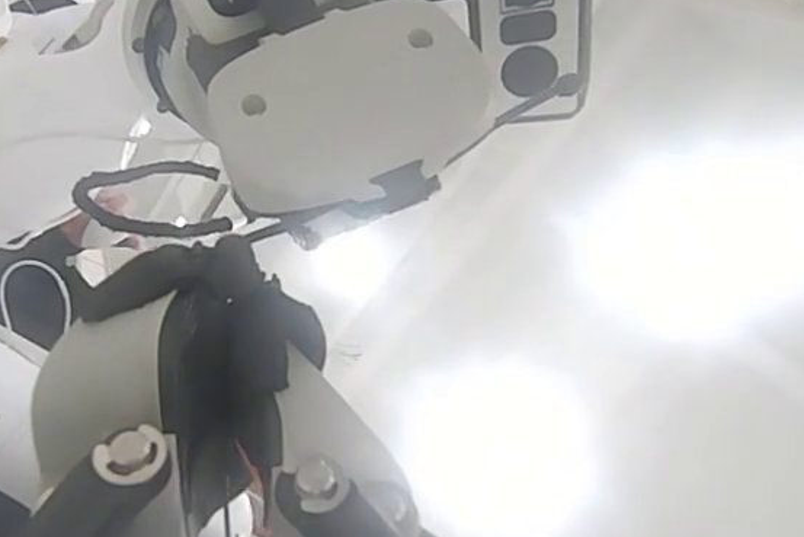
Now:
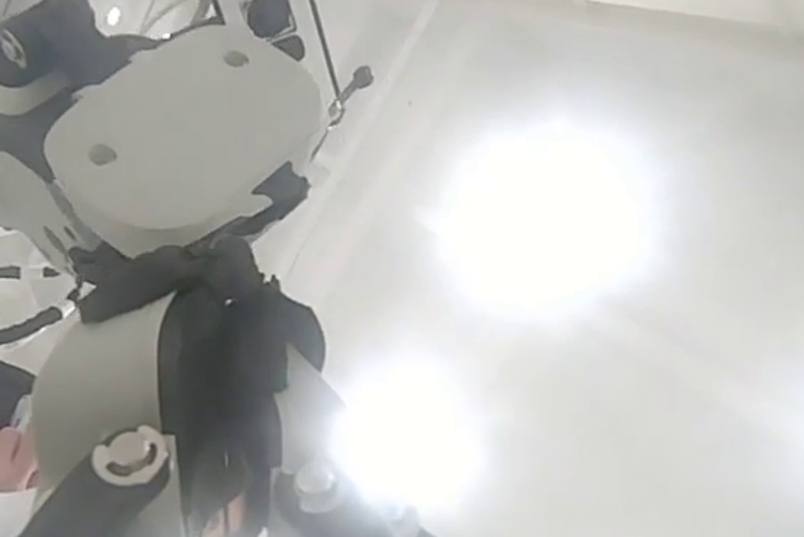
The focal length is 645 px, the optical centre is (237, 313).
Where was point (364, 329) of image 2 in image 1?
[479, 334]
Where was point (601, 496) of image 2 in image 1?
out of view
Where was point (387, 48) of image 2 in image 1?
hidden
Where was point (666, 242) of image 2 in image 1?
out of view
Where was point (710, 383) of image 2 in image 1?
out of view
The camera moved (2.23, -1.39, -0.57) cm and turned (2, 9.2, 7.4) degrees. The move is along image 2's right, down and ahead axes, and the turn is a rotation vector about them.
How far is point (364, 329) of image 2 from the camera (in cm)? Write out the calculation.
Same point in image 1: (479, 334)
Lens distortion: small
With the camera's turn undone = (479, 334) rotated by (-2, -9.2, -7.4) degrees = (369, 332)
Parallax in x = 369 - 364 = 5 px, too small to triangulate
Depth ≈ 587.6 cm
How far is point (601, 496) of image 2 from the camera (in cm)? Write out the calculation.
Same point in image 1: out of view, so can't triangulate
Depth ≈ 457.1 cm
